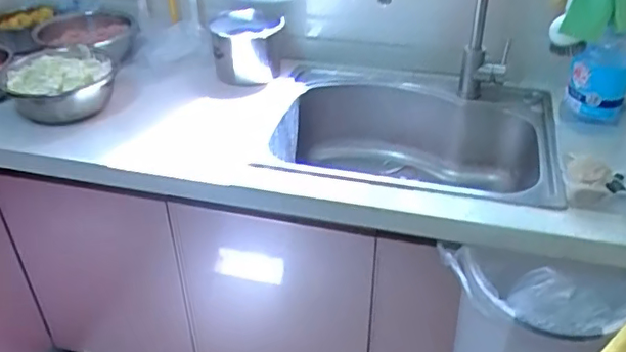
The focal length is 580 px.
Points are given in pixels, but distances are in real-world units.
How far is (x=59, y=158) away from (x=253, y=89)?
0.41 metres

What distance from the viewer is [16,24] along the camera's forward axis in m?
1.63

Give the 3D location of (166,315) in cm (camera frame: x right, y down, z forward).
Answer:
(-35.6, 33.9, 139.6)

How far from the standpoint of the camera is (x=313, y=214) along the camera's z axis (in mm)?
1031

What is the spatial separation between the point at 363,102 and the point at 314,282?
0.42m

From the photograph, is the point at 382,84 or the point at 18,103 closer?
the point at 18,103

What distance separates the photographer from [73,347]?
1508mm

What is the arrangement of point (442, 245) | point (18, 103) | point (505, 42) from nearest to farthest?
1. point (442, 245)
2. point (18, 103)
3. point (505, 42)

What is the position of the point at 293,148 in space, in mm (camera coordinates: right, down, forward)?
(-44, -59, 1259)

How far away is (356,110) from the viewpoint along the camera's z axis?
134.0 cm

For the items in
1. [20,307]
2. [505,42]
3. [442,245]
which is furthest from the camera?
[20,307]

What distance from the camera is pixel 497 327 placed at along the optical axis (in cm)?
88.9

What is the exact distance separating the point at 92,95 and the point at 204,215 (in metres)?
0.35

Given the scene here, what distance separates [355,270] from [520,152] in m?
0.47

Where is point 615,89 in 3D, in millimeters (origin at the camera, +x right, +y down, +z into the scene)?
(574, -164, 1093)

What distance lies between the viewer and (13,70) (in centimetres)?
116.3

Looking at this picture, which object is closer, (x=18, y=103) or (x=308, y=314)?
(x=18, y=103)

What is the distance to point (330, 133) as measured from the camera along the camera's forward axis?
1.38 meters

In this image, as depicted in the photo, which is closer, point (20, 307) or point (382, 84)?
point (382, 84)

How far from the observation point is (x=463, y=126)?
1.32m

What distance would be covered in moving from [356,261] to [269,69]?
1.773ft

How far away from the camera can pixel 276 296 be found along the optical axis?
129.3 centimetres

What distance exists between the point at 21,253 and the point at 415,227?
96.2cm
